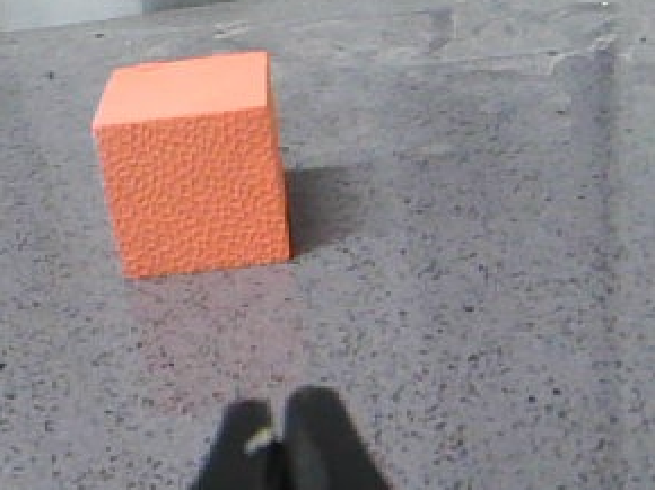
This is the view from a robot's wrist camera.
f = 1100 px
Prompt: will need to grip the orange cube at column 186, row 132, how wide is it
Report lengths in cm. A rough figure will do. Write numbers in words.
Response: Six centimetres

Prompt: please estimate depth for the orange cube at column 186, row 132
Report lengths in cm. A rough figure will do. Write numbers in words.
Response: Thirty-six centimetres

